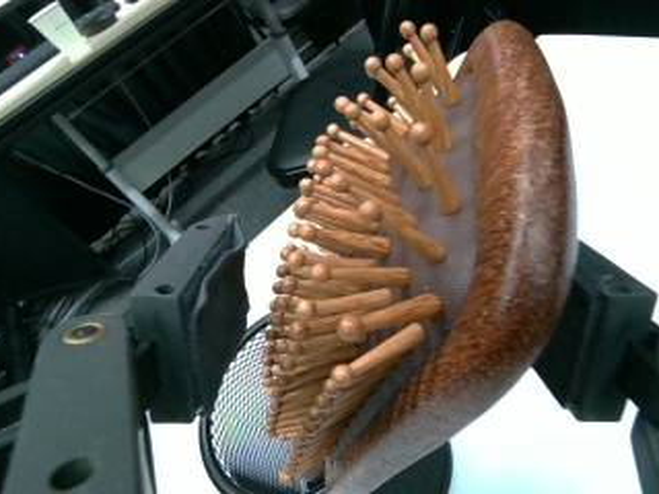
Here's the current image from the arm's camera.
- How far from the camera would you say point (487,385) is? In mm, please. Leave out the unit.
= 48
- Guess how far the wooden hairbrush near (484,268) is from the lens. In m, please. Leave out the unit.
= 0.048
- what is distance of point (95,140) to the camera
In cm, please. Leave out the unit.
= 152.2
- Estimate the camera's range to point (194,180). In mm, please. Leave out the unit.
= 1943
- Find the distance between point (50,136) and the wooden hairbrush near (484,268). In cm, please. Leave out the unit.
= 172.9
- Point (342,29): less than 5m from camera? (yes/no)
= Yes
